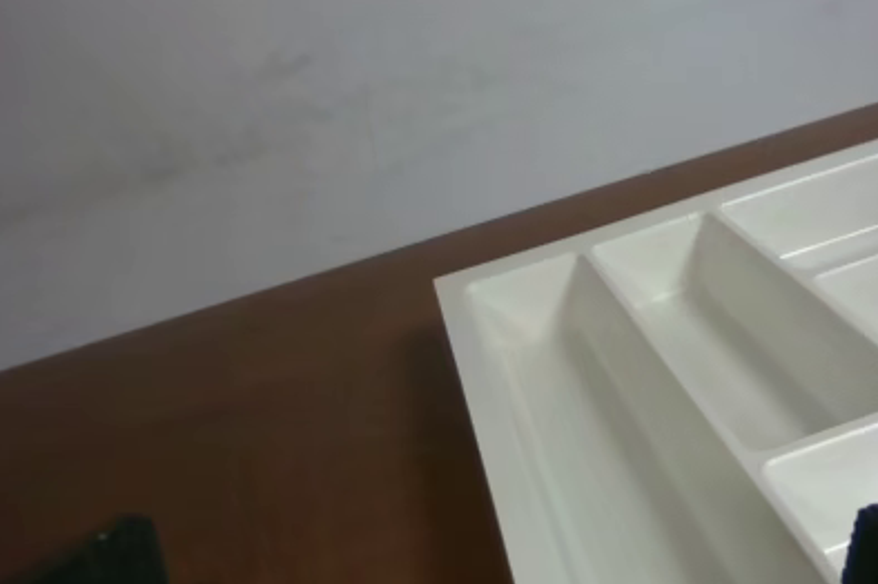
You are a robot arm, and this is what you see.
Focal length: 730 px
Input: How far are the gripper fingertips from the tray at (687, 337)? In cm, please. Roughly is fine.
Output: 34 centimeters.
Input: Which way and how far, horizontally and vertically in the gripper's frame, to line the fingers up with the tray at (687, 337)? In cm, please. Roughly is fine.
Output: Right: 10 centimeters, down: 14 centimeters.
